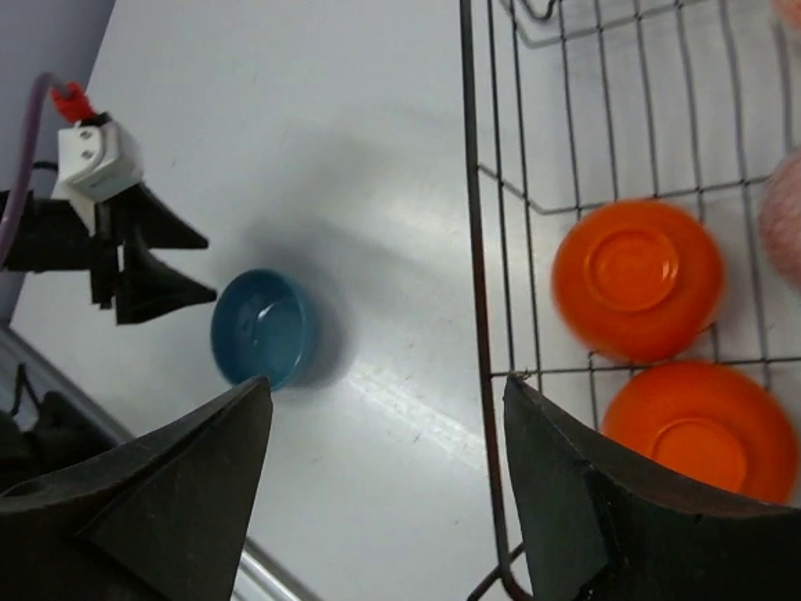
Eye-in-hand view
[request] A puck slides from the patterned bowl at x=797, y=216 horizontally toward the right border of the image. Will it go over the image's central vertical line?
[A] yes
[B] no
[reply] B
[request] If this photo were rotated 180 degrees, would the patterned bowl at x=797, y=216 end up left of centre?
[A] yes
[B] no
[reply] A
